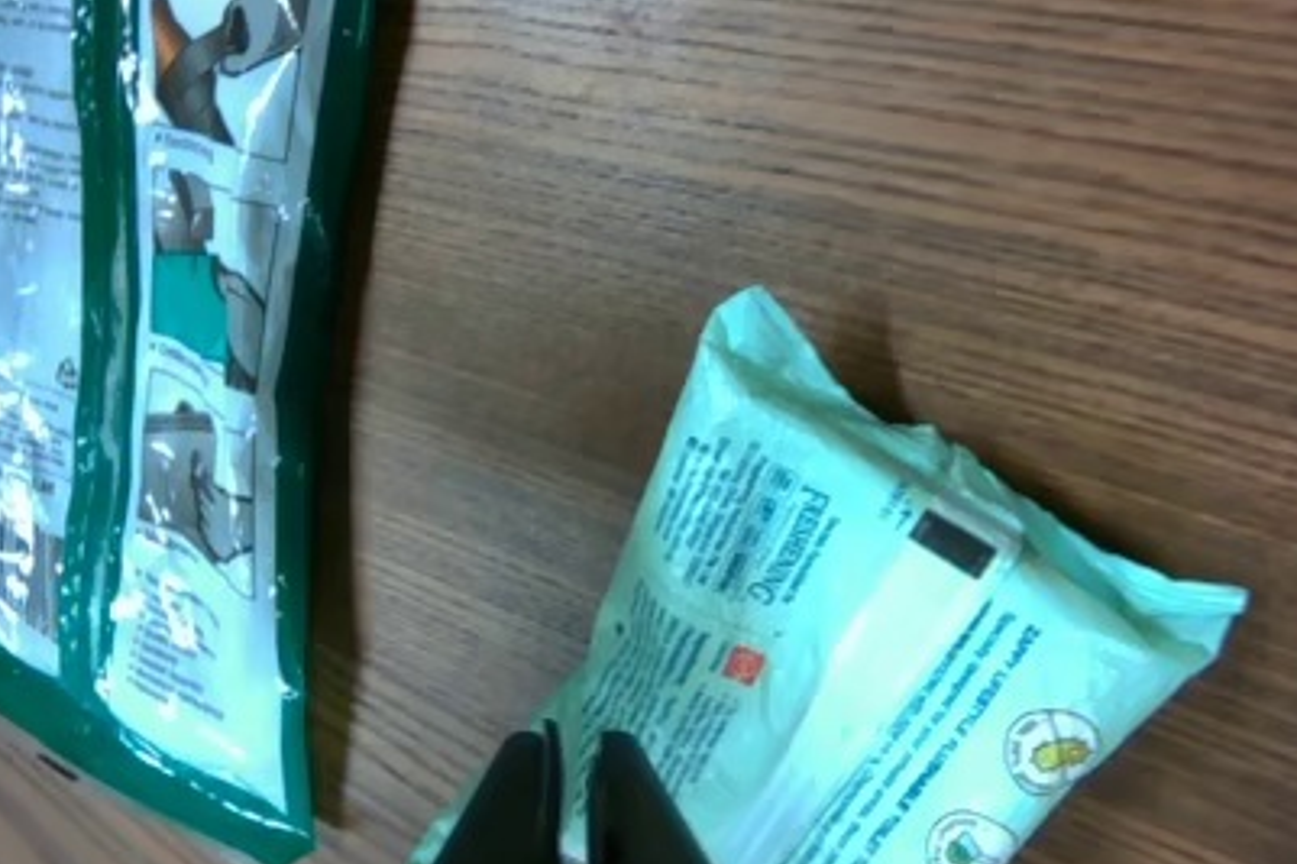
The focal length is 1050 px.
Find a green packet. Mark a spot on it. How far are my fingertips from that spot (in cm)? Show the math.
Where the fingertips would meet: at (569, 781), depth ~ 9.5 cm
Green packet: at (887, 658), depth ~ 15.0 cm
Forward = object depth - fingertip depth = 15.0 - 9.5 = 5.5 cm
Right of the fingertips ~ 4.5 cm
Down from the fingertips ~ 0.3 cm
Distance = sqrt(forward**2 + right**2 + down**2) = sqrt(5.5**2 + 4.5**2 + 0.3**2) = 7.1 cm
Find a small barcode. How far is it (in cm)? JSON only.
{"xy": [17, 561], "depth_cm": 28.0}
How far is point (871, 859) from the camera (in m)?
0.154
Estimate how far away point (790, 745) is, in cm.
16.0
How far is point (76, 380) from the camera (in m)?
0.261
